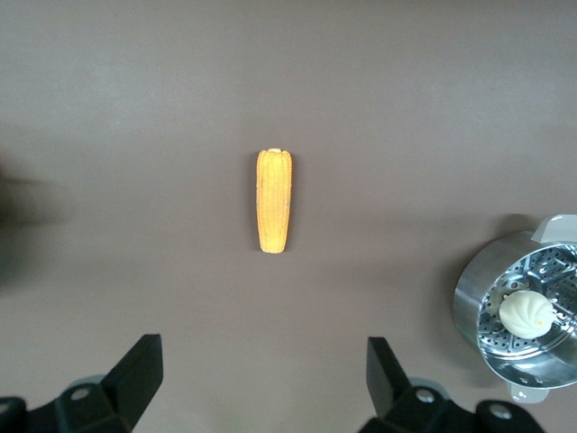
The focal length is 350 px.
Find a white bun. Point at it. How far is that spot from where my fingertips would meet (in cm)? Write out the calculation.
Where the fingertips would meet: at (267, 345), depth: about 16.4 cm
White bun: at (527, 313), depth: about 55.2 cm
Ahead = object depth - fingertip depth = 55.2 - 16.4 = 38.8 cm
Right of the fingertips: about 39.0 cm
Down from the fingertips: about 9.3 cm
Straight-line distance = sqrt(ahead^2 + right^2 + down^2) = sqrt(38.8^2 + 39.0^2 + 9.3^2) = 55.8 cm
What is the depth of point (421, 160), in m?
0.541
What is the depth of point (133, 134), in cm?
52.0
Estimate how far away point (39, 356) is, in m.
0.592
